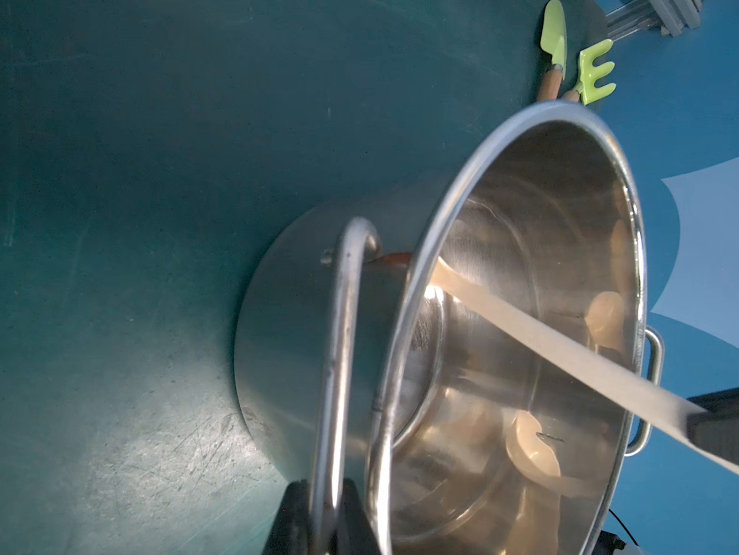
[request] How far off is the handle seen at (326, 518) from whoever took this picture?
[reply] Roughly 73 millimetres
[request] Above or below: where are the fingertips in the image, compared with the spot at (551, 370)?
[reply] Below
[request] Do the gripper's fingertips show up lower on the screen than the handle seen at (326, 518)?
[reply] No
